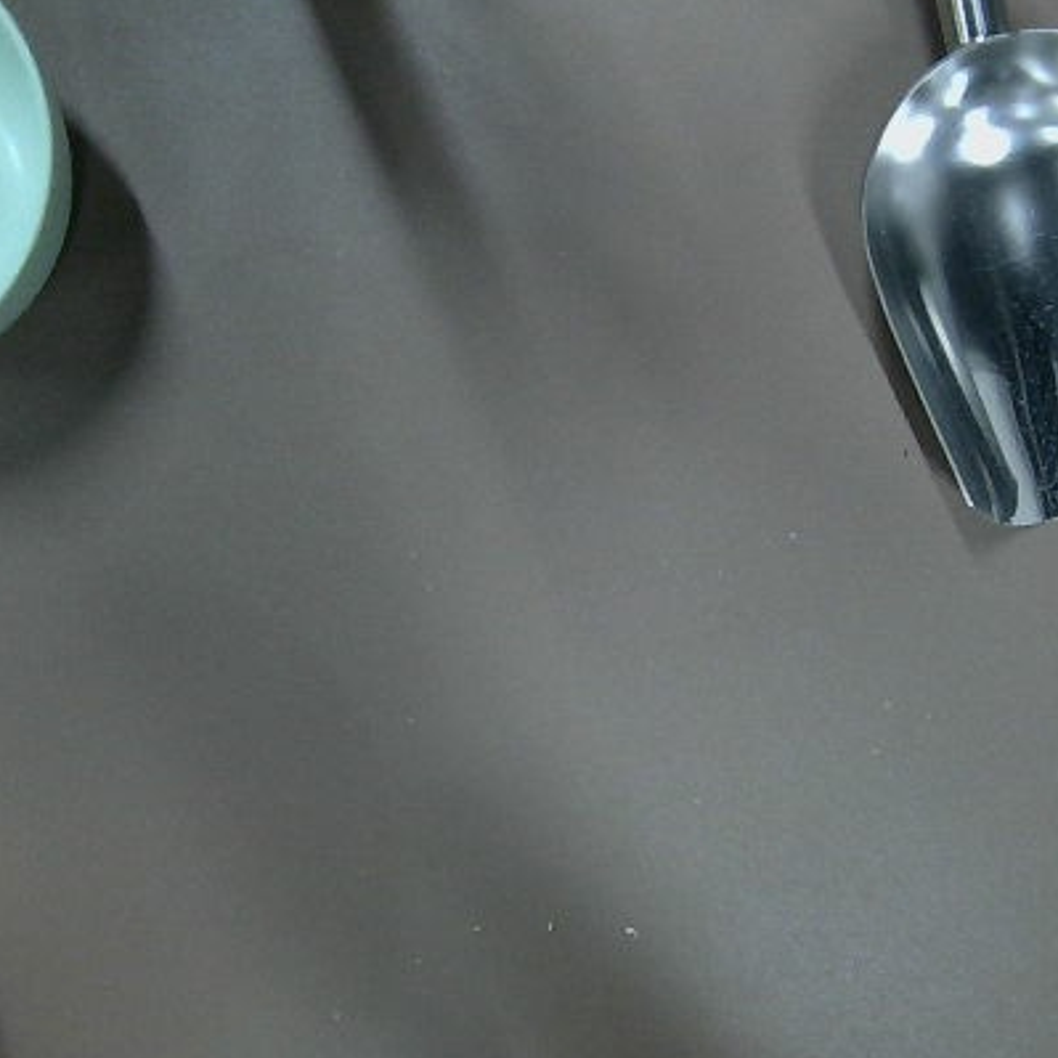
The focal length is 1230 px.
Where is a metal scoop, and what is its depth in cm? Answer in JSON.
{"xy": [1038, 266], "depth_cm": 36.9}
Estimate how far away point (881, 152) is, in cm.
36.0
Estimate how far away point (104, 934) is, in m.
0.41
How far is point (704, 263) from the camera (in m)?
0.40
